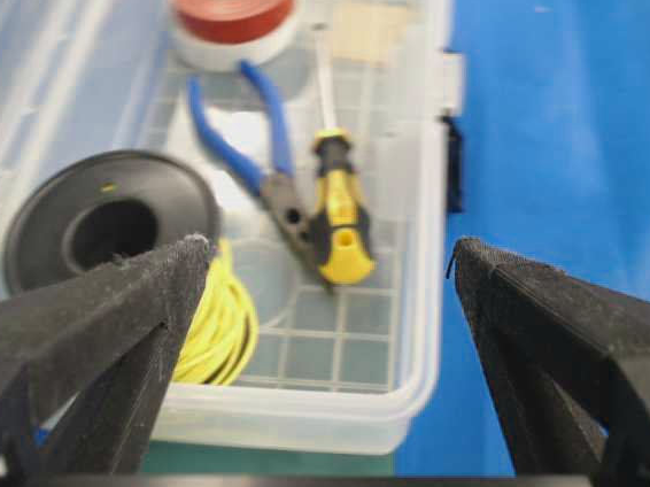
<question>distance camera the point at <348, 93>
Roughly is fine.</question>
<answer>About 41 centimeters.</answer>
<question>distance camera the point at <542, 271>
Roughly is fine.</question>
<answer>About 13 centimeters.</answer>
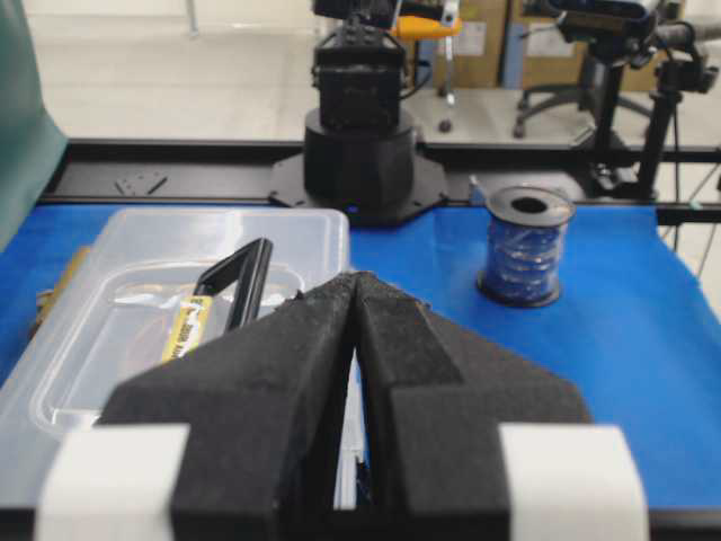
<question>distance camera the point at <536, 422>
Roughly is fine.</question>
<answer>About 6 centimeters.</answer>
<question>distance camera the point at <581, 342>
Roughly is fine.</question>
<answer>About 12 centimeters.</answer>
